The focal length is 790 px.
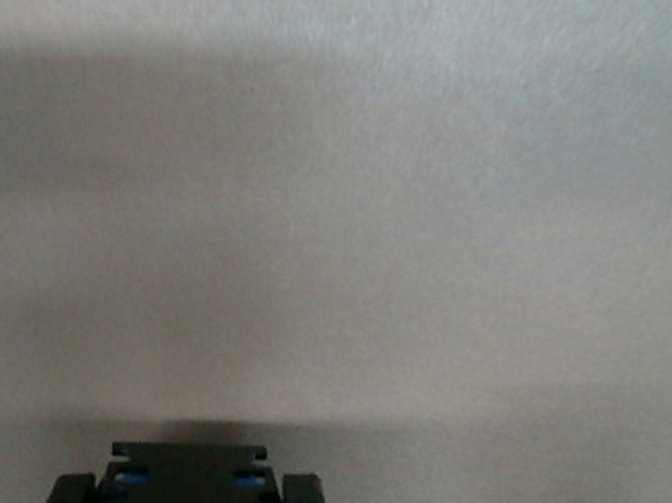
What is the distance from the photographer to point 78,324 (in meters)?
0.162

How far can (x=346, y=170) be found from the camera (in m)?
0.162

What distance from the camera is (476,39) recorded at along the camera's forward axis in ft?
0.523

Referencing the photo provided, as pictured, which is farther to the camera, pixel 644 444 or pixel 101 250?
pixel 644 444

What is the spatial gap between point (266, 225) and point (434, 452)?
6.4 centimetres

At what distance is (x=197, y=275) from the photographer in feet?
0.534

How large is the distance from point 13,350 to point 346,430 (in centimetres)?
7.4

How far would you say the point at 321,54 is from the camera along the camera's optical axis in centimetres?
15.6

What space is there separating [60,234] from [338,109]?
6.2 cm

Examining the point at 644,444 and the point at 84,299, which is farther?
the point at 644,444

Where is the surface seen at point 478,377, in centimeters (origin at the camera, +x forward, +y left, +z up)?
(17.7, -3.0, -2.7)

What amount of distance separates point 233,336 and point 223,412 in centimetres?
1.8

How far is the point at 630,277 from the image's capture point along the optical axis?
0.176m

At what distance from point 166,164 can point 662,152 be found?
10.2cm

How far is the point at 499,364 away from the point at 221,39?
9.1 cm

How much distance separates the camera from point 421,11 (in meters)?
0.157

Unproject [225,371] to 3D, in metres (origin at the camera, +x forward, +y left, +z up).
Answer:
(0.169, 0.024, -0.026)

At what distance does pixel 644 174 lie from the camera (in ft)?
0.562

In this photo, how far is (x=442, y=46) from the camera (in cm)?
15.9

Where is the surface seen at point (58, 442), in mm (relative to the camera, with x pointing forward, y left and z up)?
(168, 61, -42)
